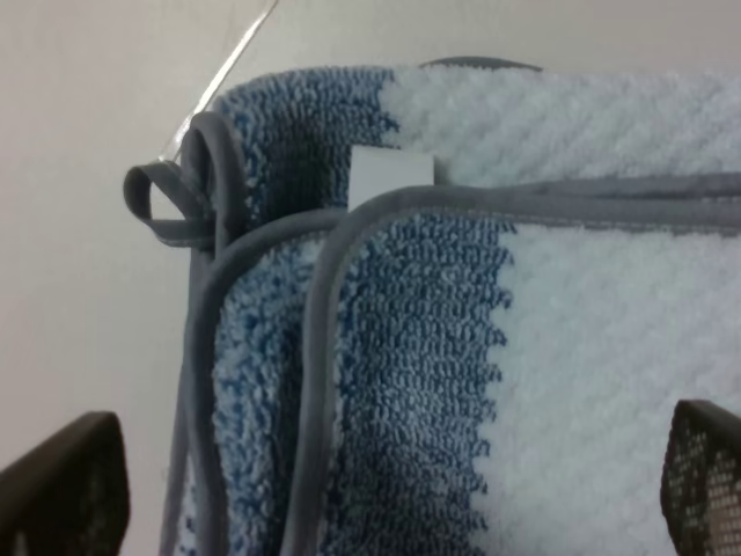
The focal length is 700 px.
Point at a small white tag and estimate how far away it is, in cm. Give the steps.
Position in the image: (379, 170)
Edge pixels: (350, 177), (433, 177)
Size in pixels = 433 - 350 = 83 px
Real size ≈ 2.1 cm
Depth = focal length · real size / size in pixels = 700 · 2.1 / 83 = 17.7 cm
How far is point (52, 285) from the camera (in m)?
0.249
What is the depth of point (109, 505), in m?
0.112
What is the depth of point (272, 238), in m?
0.180
